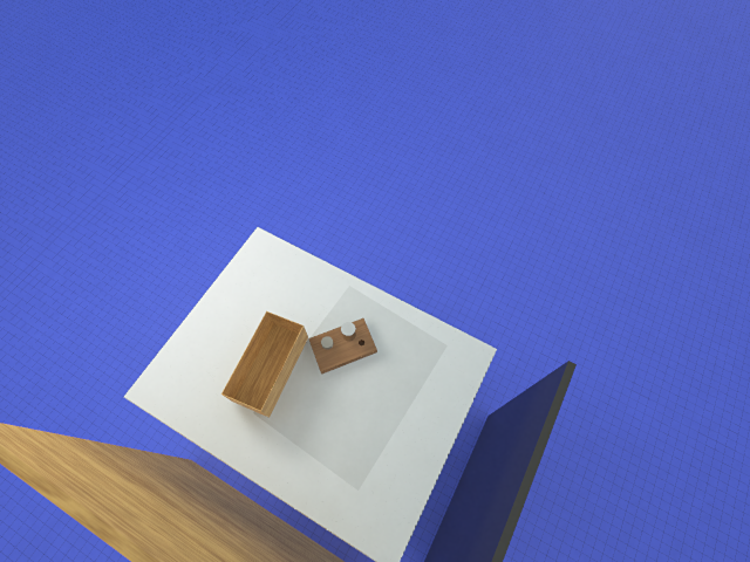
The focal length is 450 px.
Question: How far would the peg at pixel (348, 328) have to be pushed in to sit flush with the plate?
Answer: 4.7 cm

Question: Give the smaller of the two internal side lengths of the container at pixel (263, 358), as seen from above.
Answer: 10.2 cm

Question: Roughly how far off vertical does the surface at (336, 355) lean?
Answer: 90 deg

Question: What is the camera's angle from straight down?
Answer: 25 deg

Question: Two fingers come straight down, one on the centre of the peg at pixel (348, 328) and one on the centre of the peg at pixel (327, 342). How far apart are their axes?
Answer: 6.1 cm

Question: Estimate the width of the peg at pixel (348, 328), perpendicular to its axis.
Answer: 3.7 cm

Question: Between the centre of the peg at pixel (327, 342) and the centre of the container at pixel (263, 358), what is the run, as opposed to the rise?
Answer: 15.8 cm

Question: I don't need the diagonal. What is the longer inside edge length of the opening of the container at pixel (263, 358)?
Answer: 22.3 cm

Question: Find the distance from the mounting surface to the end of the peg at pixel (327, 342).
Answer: 1.7 cm

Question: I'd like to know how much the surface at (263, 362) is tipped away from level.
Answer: 1 deg

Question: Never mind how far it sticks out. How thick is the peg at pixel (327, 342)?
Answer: 3.0 cm

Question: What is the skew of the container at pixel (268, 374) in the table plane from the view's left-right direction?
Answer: 68 deg

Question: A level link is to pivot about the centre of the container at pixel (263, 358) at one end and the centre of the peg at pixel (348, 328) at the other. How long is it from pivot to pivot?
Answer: 21.9 cm

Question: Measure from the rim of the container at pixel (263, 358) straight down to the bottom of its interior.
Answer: 9.4 cm

